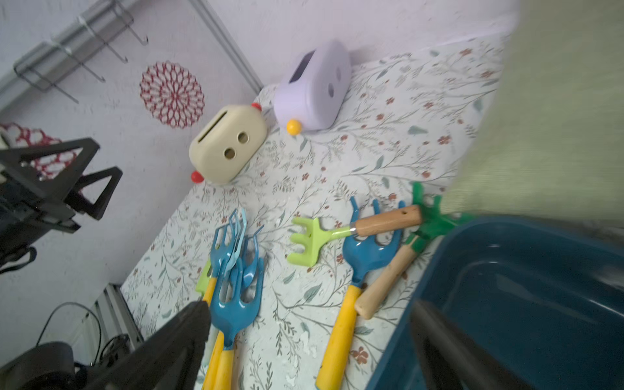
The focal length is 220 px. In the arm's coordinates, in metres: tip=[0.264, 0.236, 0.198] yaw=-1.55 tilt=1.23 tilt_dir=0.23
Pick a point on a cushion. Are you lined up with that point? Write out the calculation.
Cushion: pixel (556, 101)
Spot straight below the gripper: (385, 350)
Gap right in the picture ≈ 0.173 m
Gap up in the picture ≈ 0.135 m
Picture right, in the arm's axes = (cos(yaw), sin(yaw)) = (cos(-1.55), sin(-1.55)) = (0.021, -1.000)
Picture up, in the arm's axes = (-sin(yaw), cos(yaw)) = (1.000, 0.021)
Move = gap right * picture right + gap up * picture up = 0.173 * (0.021, -1.000) + 0.135 * (1.000, 0.021) = (0.139, -0.170) m
Goal = tip + move = (0.264, 0.236) + (0.139, -0.170) = (0.403, 0.066) m
Distance to move = sqrt(0.139^2 + (-0.170)^2) = 0.220 m
Lined up (within 0.02 m)? 0.220 >= 0.02, so no
